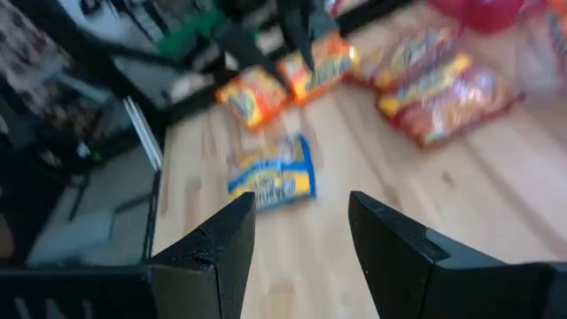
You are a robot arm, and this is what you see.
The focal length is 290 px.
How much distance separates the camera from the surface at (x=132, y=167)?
64.6cm
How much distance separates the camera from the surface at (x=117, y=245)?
51.3cm
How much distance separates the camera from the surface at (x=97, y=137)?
74.7cm
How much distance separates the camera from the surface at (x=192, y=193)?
50.9cm
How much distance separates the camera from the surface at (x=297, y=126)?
49.3cm
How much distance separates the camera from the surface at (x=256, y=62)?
26.5cm
